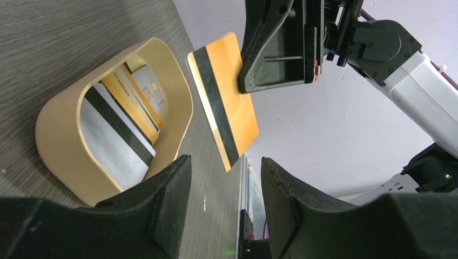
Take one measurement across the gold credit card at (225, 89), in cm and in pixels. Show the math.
Physical size ≈ 8.1 cm
Edge pixels: (210, 44), (246, 149)
Size in pixels = √((246 − 210)² + (149 − 44)²) = 111 px
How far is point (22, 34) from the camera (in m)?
0.159
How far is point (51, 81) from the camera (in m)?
0.170
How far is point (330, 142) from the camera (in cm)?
67.3
